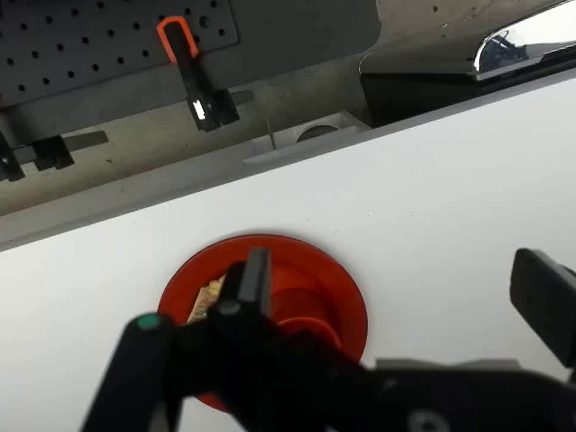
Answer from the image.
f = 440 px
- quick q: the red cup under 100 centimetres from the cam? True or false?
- True
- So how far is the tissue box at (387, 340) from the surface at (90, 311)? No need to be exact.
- Not in view
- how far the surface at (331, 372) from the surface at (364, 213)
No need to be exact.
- 45 centimetres
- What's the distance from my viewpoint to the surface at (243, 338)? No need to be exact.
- 10 centimetres
